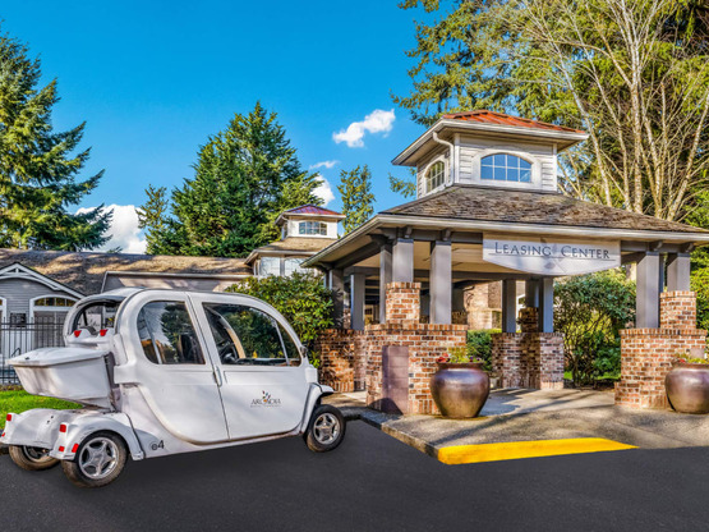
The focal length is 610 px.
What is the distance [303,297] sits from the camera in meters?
13.8

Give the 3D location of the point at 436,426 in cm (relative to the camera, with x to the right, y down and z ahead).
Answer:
(114, 225, 859)

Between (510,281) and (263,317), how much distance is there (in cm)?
1052

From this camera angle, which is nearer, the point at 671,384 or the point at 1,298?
the point at 671,384

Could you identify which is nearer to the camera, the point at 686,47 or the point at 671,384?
the point at 671,384

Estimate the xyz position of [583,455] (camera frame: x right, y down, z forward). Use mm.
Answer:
(2745, 2279, 7408)

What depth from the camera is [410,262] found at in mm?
10357

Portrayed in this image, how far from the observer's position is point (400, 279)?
10283 millimetres

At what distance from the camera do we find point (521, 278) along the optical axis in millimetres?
16169

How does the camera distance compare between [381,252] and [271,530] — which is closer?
[271,530]

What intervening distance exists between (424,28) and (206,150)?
19943 millimetres

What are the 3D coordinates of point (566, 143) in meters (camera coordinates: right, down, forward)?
(4.99, -2.87, 14.52)

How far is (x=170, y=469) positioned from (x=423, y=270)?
1065cm

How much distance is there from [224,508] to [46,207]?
3557 centimetres

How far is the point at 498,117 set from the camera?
49.0ft

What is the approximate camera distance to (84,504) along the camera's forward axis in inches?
203

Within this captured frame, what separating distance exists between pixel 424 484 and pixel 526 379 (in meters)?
9.70

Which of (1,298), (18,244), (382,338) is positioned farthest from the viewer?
(18,244)

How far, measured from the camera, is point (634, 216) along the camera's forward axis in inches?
494

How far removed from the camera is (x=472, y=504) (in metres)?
5.36

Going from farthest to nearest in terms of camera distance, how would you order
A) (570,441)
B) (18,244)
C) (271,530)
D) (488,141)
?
(18,244) > (488,141) > (570,441) > (271,530)

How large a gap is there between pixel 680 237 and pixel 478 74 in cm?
1953

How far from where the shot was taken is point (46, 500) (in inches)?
208
